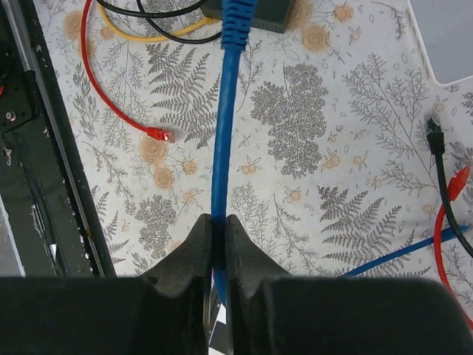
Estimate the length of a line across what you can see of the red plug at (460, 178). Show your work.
Physical size ≈ 3.5 cm
Opposite edges: (449, 194), (469, 167)
Size in pixels = √((469 - 449)² + (194 - 167)²) = 34 px
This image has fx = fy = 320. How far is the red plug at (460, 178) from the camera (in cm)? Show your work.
Depth = focal length · physical size / size in pixels = 320 · 3.5 / 34 = 32.9 cm
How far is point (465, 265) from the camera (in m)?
0.333
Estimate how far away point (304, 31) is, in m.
0.367
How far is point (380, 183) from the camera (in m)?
0.352
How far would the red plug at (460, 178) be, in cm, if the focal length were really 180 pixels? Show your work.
Depth = focal length · physical size / size in pixels = 180 · 3.5 / 34 = 18.5 cm
